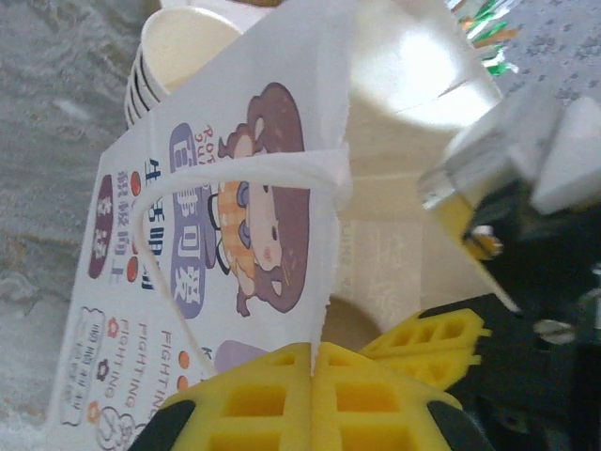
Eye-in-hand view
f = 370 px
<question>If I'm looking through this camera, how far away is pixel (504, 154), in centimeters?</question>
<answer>About 6.1 centimeters.</answer>
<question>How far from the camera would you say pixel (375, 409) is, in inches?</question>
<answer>I'd estimate 2.8 inches.</answer>
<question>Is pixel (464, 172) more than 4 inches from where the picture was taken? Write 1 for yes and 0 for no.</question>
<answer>0</answer>
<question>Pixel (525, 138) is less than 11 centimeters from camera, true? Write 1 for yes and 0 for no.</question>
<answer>1</answer>
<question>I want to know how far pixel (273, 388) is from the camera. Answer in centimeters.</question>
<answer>Roughly 7.0 centimeters.</answer>
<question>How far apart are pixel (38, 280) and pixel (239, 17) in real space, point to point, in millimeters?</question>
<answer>About 395 millimeters apart.</answer>
